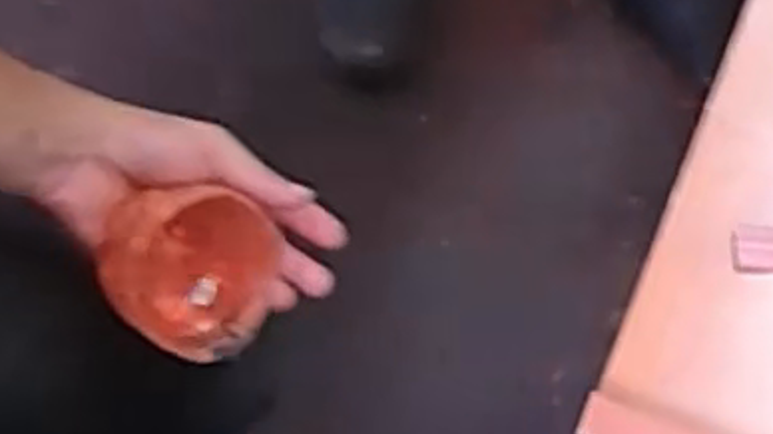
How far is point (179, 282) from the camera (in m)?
0.60
